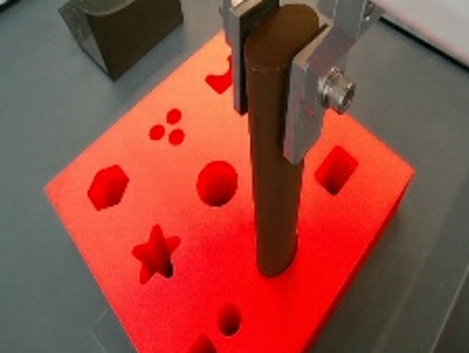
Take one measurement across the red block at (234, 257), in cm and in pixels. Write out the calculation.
Physical size ≈ 23.6 cm
Endpoints: (78, 158), (326, 316)
Apparent size = √((326 - 78)² + (316 - 158)²) = 294 px
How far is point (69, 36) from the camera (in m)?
0.45
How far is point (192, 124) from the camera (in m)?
0.30
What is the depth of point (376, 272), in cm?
28.7
